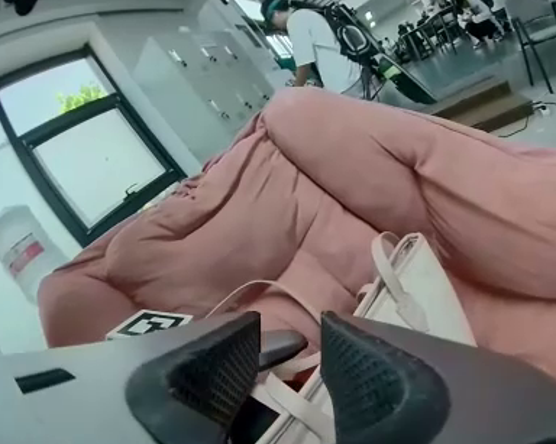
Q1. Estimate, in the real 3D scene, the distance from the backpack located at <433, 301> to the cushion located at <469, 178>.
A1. Around 175mm.

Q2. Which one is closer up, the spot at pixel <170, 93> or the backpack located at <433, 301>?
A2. The backpack located at <433, 301>.

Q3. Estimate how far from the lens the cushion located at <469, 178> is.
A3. Around 238mm.

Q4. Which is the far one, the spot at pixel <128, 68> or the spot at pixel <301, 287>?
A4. The spot at pixel <128, 68>.

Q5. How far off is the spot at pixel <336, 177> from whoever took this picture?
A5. Around 365mm.

